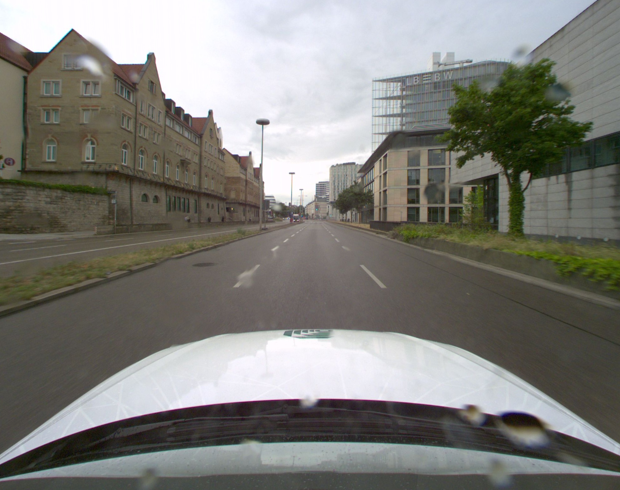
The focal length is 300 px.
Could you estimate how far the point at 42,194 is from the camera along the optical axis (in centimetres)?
2297

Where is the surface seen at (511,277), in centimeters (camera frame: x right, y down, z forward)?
(475, 74, 741)

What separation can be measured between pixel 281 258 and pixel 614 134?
17271mm

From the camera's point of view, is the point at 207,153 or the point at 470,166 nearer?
the point at 470,166

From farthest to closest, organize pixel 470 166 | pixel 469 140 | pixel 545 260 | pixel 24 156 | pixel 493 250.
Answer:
pixel 24 156
pixel 470 166
pixel 469 140
pixel 493 250
pixel 545 260

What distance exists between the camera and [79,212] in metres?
26.7

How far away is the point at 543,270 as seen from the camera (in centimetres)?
698

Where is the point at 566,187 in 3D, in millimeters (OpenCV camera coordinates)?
(14598, -3282, 17405)

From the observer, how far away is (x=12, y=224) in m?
21.1

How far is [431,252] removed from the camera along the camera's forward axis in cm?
1237

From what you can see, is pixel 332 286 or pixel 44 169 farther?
pixel 44 169

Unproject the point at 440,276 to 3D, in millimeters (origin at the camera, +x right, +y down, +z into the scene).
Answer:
(3244, 742, 7763)

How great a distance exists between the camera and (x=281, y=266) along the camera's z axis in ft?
30.7

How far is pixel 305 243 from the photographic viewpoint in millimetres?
17148

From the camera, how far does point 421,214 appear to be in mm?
58767

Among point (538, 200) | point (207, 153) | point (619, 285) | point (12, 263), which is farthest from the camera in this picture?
point (207, 153)

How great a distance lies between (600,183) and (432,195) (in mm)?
44225

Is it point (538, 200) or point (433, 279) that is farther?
point (538, 200)

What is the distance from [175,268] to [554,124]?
14728 mm

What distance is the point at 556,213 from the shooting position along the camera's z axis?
18257 mm

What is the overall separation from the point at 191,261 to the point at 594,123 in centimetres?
2044

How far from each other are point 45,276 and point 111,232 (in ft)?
70.5

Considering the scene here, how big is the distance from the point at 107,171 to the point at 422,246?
31.0 metres
